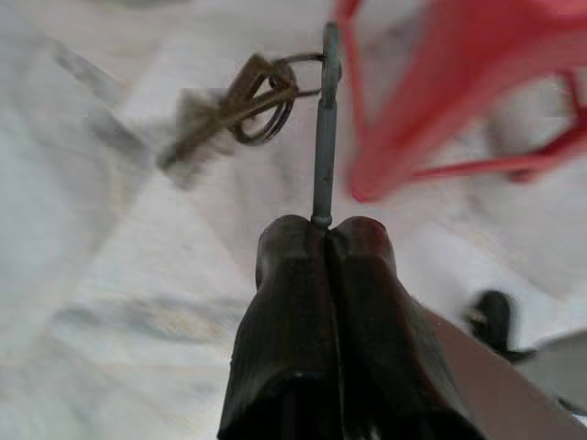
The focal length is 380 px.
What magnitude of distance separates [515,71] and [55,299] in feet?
2.490

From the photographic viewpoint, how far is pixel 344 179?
2.124 feet

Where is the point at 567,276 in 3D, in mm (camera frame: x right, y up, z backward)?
(467, -90, -623)

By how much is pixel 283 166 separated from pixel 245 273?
0.202 m

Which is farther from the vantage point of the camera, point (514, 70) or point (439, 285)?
point (439, 285)

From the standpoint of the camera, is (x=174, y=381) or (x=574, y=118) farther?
(x=174, y=381)

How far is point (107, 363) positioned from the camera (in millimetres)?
651

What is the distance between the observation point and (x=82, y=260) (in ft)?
2.195

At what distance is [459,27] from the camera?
0.241 metres

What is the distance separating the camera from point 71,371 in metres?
0.654

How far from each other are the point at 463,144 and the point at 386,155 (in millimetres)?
289

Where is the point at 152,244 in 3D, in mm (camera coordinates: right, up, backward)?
(-253, -37, -661)

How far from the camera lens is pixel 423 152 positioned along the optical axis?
1.333 feet

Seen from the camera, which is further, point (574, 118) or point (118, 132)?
point (118, 132)

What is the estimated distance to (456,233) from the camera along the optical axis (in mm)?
635

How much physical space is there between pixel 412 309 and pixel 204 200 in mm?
624

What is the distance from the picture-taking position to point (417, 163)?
44.5 cm

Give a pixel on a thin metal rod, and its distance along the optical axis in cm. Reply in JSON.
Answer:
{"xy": [325, 137], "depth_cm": 10.0}
